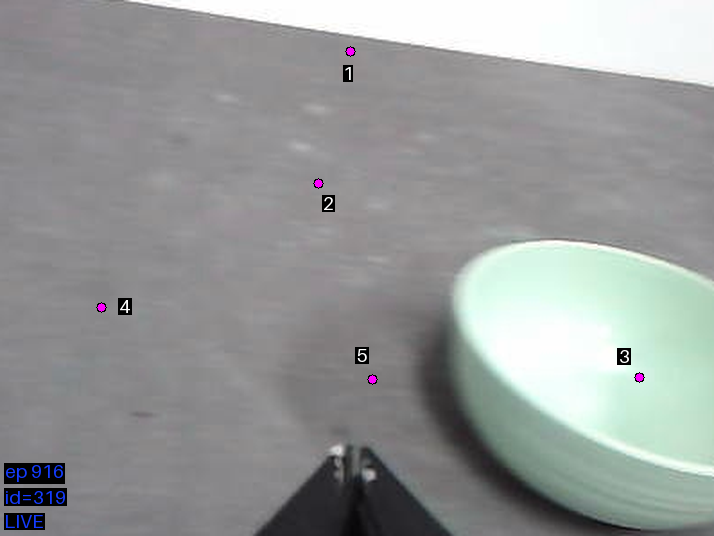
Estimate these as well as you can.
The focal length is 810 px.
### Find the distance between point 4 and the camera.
34.8 centimetres

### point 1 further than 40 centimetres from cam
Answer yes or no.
yes

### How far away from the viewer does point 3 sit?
35.4 centimetres

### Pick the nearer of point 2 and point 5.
point 5

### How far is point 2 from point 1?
27.9 centimetres

